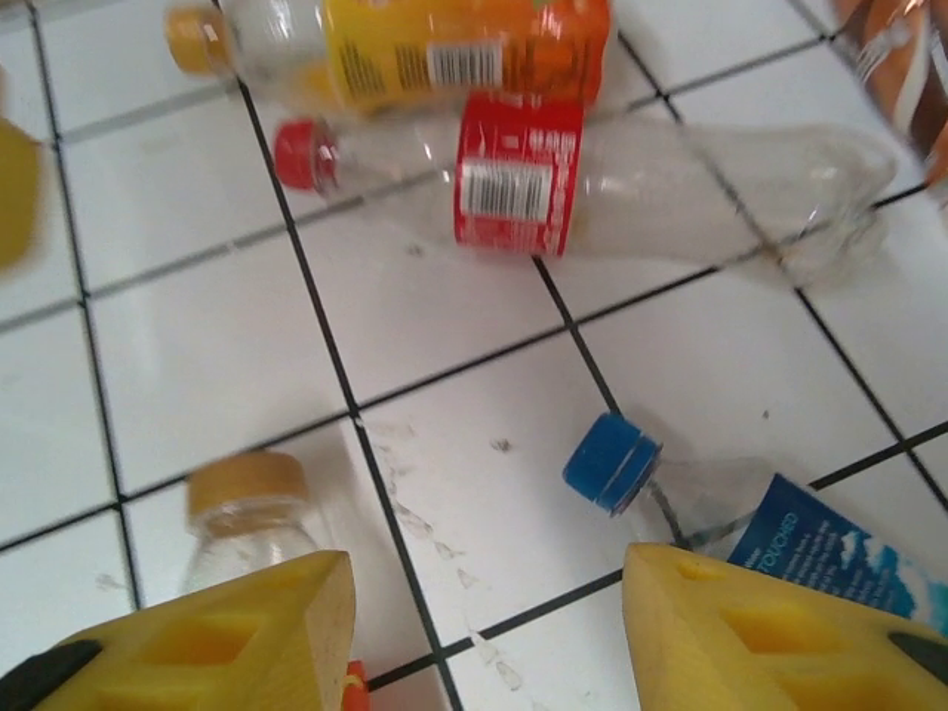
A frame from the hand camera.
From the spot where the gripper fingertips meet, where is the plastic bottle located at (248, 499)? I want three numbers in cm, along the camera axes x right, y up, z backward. -7.6, -1.1, -9.8
